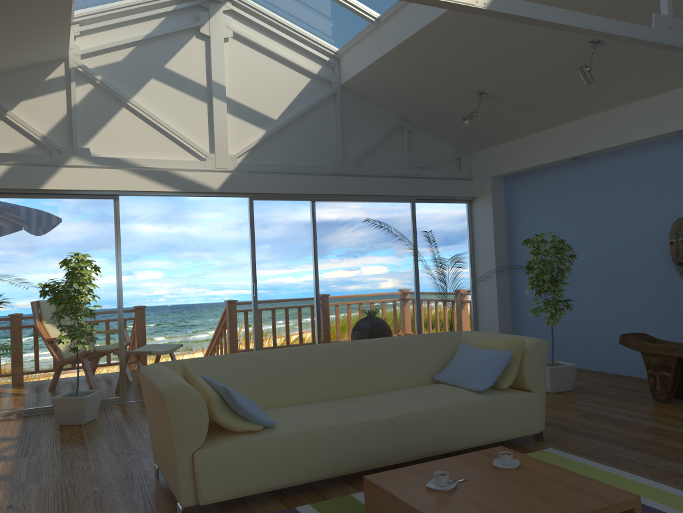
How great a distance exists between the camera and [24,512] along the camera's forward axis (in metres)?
2.98

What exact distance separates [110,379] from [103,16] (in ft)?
11.3

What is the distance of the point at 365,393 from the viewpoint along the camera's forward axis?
12.7ft

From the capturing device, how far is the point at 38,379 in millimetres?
5316

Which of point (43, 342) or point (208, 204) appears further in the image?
point (208, 204)

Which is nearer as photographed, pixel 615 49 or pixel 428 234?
pixel 615 49

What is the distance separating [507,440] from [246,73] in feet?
14.7

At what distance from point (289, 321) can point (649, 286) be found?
355 centimetres

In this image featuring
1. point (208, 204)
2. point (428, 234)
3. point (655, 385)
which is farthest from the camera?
point (208, 204)

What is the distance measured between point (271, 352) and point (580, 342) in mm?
3879

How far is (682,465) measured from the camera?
10.5ft

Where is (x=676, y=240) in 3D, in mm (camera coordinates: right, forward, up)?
(2915, 5144, 136)

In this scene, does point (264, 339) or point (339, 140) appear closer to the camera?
point (264, 339)

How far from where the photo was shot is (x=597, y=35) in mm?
2898

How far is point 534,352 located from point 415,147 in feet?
13.0

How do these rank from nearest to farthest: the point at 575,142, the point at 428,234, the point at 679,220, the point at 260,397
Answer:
the point at 260,397
the point at 679,220
the point at 575,142
the point at 428,234

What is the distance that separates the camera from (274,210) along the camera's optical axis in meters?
6.32

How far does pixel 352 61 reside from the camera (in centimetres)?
643

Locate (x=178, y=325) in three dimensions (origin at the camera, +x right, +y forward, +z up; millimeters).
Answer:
(-3376, 12244, -1429)

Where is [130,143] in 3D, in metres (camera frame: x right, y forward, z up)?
(-2.05, 5.73, 1.10)

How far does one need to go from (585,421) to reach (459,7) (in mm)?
3044

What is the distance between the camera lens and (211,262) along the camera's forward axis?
1251 centimetres

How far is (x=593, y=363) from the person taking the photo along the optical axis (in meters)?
6.12
